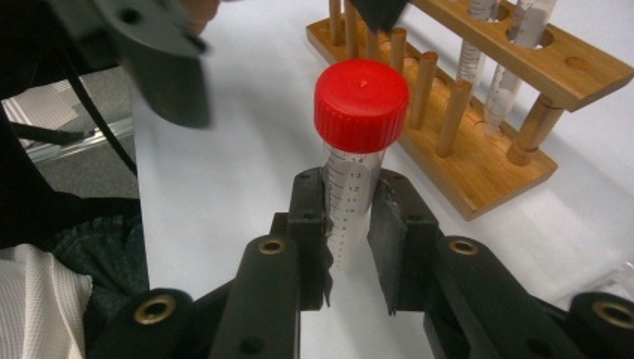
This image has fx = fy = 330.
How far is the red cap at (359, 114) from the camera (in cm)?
6.5
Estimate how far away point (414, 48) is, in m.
0.29
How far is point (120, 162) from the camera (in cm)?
117.9
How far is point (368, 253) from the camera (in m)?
0.20
